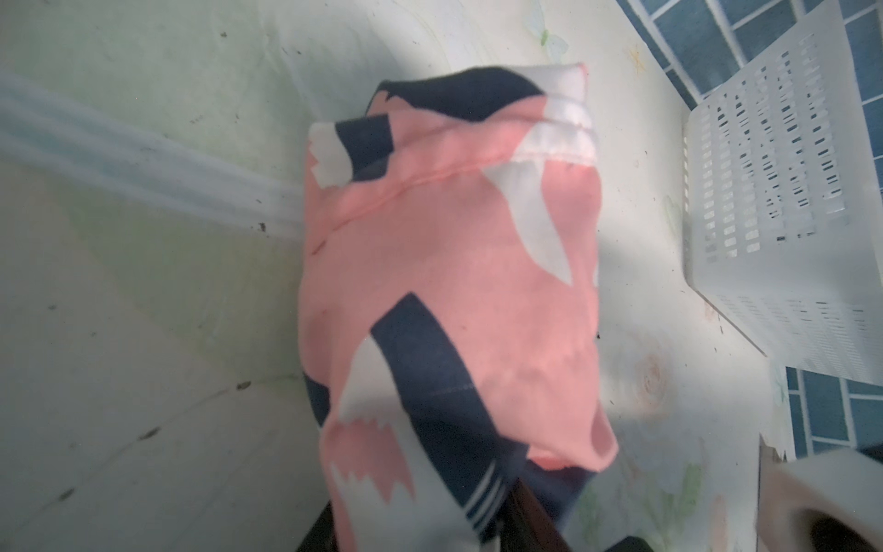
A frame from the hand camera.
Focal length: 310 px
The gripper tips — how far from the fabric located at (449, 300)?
59 millimeters
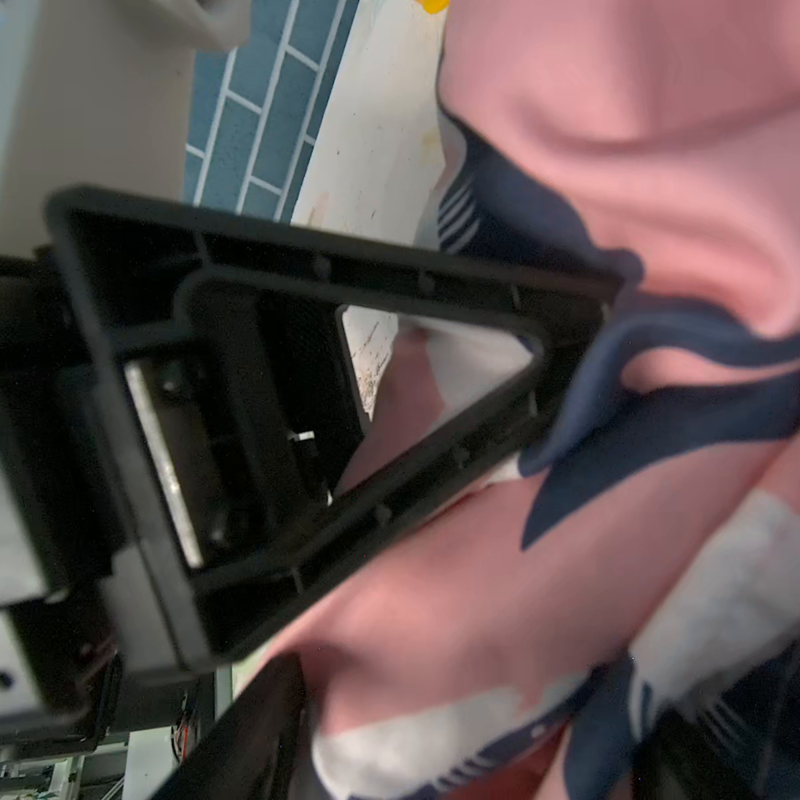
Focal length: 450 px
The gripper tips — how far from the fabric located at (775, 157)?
98 millimeters
